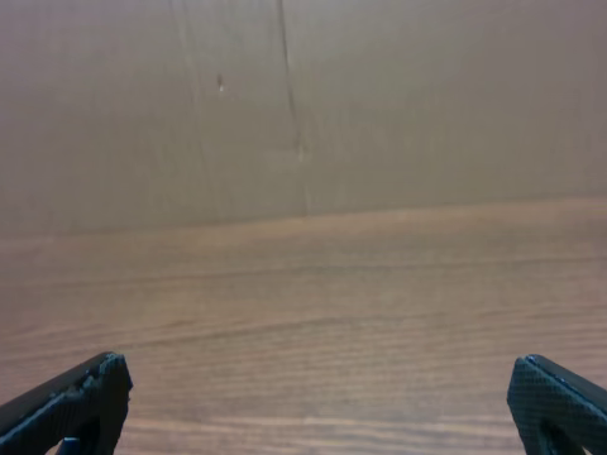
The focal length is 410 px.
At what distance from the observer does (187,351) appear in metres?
0.396

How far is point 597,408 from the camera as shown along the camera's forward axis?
6.5 centimetres

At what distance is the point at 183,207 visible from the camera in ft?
2.213

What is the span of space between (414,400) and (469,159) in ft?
1.282

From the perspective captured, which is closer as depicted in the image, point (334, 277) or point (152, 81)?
point (334, 277)

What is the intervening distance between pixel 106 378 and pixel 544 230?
538 millimetres

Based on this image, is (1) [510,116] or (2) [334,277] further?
(1) [510,116]

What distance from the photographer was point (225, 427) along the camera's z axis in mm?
311

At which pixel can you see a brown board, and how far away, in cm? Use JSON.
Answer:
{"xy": [297, 103], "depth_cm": 58.6}

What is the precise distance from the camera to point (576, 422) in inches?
2.77

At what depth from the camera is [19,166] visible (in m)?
0.682

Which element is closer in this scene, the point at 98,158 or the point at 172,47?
the point at 172,47

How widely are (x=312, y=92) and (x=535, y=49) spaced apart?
298 millimetres

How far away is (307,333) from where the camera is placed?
39.6 centimetres

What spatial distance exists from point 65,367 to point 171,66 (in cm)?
41.1

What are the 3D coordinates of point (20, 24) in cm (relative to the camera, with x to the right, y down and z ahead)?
(-40.0, -28.8, 59.0)

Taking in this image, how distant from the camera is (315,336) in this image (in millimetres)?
389

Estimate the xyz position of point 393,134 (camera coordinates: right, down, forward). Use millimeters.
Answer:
(130, -133, 584)
